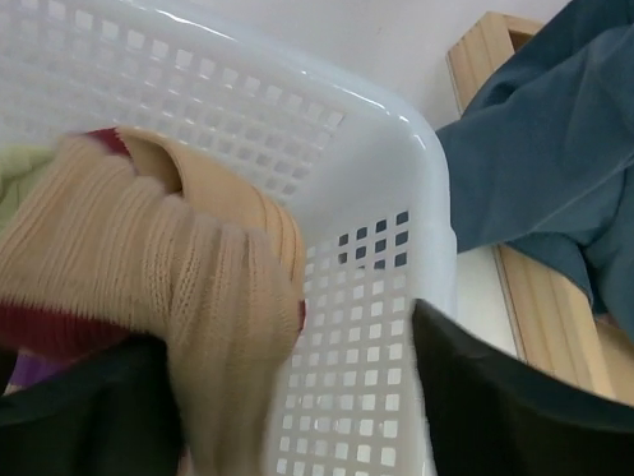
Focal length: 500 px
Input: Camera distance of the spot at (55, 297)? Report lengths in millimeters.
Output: 109 millimeters.
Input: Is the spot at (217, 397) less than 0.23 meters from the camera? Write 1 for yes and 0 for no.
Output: 1
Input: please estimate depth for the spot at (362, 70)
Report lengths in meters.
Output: That's 0.38 meters.
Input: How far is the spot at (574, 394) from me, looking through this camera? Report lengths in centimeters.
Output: The spot at (574, 394) sits about 8 centimeters away.
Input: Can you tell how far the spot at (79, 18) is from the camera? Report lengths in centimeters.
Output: About 21 centimeters from the camera.
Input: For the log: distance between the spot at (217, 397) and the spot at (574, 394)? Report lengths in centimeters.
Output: About 7 centimeters apart.
